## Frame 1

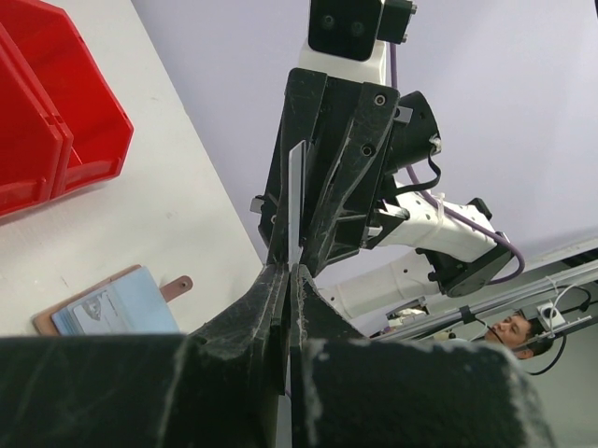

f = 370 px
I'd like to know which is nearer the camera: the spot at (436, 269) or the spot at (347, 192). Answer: The spot at (347, 192) sits closer.
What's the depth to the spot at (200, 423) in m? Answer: Somewhere near 0.038 meters.
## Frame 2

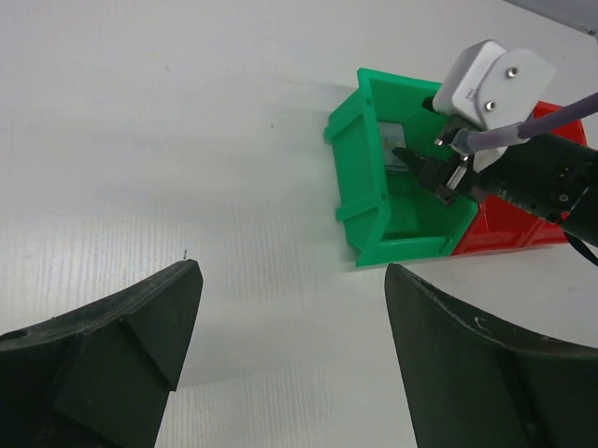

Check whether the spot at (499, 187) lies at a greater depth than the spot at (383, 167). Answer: no
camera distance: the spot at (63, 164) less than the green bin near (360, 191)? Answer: yes
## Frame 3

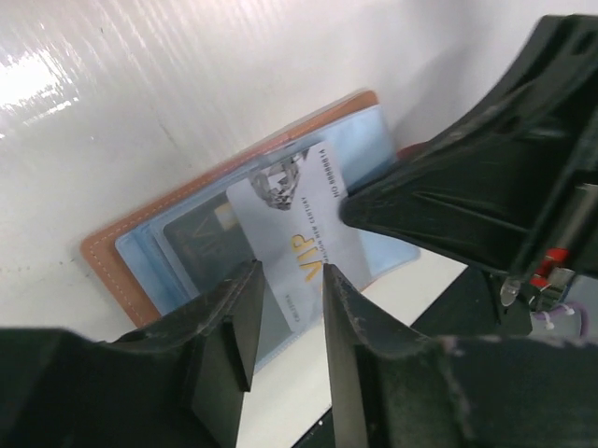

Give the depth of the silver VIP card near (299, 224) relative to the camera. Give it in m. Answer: 0.178 meters.
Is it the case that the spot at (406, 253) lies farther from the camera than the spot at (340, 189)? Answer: yes
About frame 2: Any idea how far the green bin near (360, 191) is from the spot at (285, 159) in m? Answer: Looks like 0.085 meters.
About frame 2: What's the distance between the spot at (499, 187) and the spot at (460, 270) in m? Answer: Around 0.208 meters, point to point.
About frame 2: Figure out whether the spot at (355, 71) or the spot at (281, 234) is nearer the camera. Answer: The spot at (281, 234), it seems.
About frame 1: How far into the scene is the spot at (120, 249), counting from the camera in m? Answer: 0.433 meters.
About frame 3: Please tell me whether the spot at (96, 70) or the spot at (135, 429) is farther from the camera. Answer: The spot at (96, 70) is the farther one.
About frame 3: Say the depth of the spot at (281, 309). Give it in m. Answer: Maybe 0.182 meters.
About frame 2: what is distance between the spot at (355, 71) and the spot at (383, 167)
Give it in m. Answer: ~0.180 meters
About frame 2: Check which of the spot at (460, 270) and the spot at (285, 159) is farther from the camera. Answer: The farther one is the spot at (460, 270).
